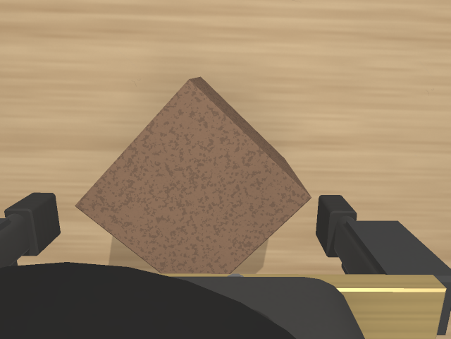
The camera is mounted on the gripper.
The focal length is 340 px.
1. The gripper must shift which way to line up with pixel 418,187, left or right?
Right, I think.
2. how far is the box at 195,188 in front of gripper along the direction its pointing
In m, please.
Estimated 0.025 m.
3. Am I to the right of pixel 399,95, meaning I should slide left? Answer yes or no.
no
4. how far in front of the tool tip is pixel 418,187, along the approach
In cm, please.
Pixel 418,187 is 10.3 cm ahead.
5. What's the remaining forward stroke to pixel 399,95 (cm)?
10.3 cm.
